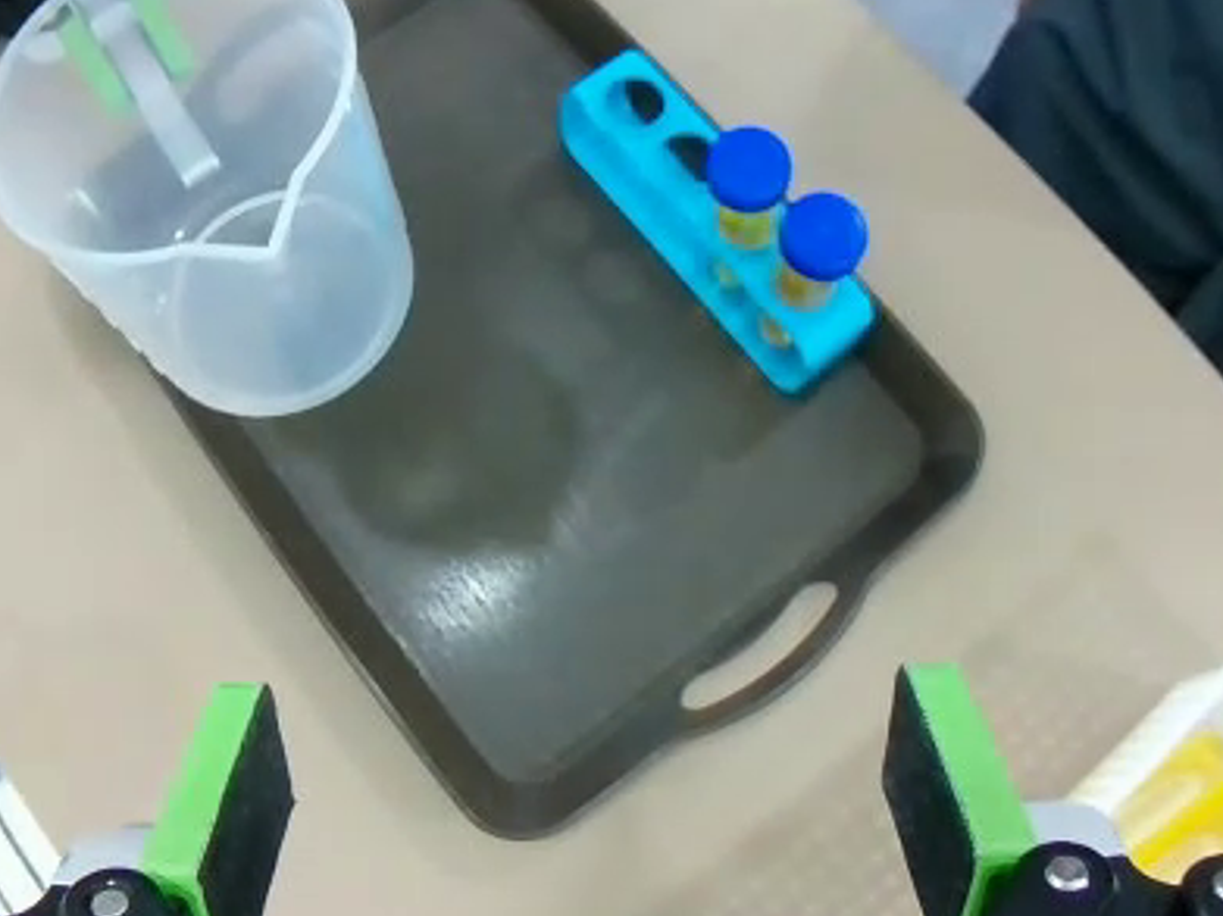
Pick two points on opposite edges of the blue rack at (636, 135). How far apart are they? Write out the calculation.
Physical size ~ 17.6 cm
Edges: (581, 78), (840, 358)
Size in pixels = sqrt((840 - 581)**2 + (358 - 78)**2) = 381 px
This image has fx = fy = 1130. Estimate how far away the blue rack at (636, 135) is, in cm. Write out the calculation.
Distance from the camera = focal length * physical size / size in pixels = 1130 * 17.6 / 381 = 52.2 cm
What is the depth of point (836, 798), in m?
0.473
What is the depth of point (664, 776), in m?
0.480
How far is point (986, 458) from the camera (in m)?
0.517
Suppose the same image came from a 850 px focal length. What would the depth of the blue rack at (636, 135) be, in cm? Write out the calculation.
Distance from the camera = focal length * physical size / size in pixels = 850 * 17.6 / 381 = 39.3 cm
